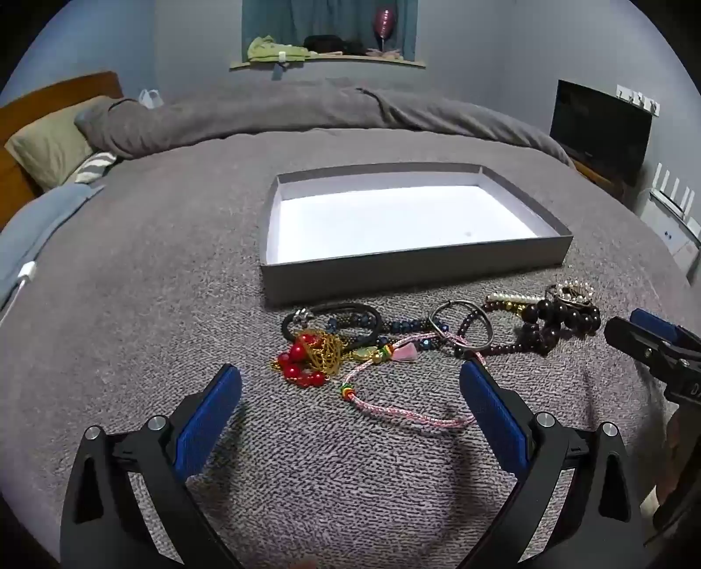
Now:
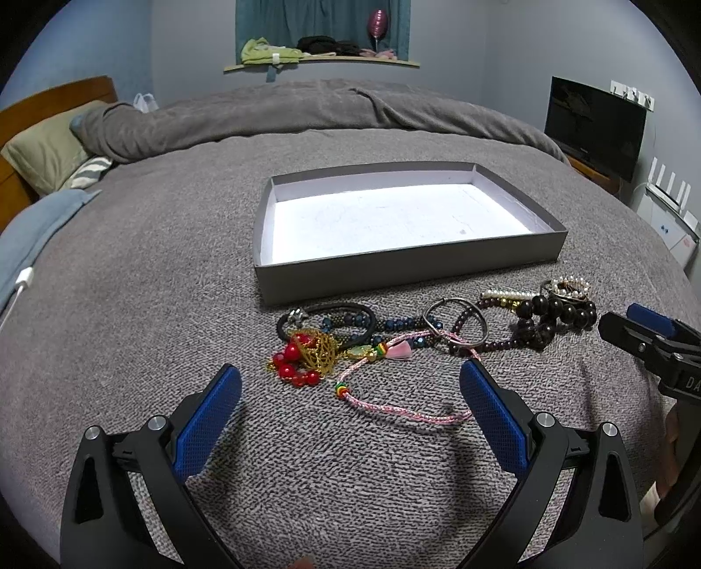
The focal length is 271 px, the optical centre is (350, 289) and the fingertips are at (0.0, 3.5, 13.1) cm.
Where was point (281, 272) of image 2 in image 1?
[287, 271]
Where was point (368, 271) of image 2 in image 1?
[375, 272]
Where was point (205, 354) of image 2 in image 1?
[209, 353]
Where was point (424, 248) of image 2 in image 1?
[431, 250]
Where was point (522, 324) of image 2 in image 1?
[526, 328]
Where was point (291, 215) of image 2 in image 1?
[297, 213]
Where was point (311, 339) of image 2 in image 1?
[317, 339]
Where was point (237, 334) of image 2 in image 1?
[242, 332]
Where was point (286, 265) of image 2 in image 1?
[292, 264]
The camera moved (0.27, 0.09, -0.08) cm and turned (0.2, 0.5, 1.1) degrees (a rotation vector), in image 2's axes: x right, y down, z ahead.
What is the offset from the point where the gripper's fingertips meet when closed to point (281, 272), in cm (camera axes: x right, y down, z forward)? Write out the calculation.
Match in image 1: (287, 271)
Lens distortion: small
Corrected for the turn = (287, 271) rotated by (-0.2, -0.5, -1.1) degrees = (284, 273)
Shift in x = 284 - 281 = 3 px, too small to triangulate
Estimated depth ≈ 17.0 cm
Right of the camera ≈ -4.5 cm
Down from the camera ≈ -1.1 cm
From the fingertips = (right, down, depth) - fingertips = (-4.5, -1.1, 17.0) - (0.0, 3.5, 13.1) = (-4.5, -4.6, 3.9) cm
If I closed now, would that point be between the fingertips? no
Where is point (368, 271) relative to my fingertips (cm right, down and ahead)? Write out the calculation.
Match in image 1: (375, 272)
Lens distortion: small
Corrected for the turn = (375, 272) rotated by (-0.2, -0.5, -1.1) degrees = (372, 273)
Shift in x = 372 - 368 = 4 px, too small to triangulate
Estimated depth ≈ 18.3 cm
Right of the camera = (x - centre x) * depth / focal length = (368 - 350) * 18.3 / 271 = 1.2 cm
Down from the camera = (y - centre y) * depth / focal length = (271 - 289) * 18.3 / 271 = -1.2 cm
From the fingertips = (right, down, depth) - fingertips = (1.2, -1.2, 18.3) - (0.0, 3.5, 13.1) = (1.2, -4.7, 5.2) cm
If I closed now, would that point be between the fingertips? no
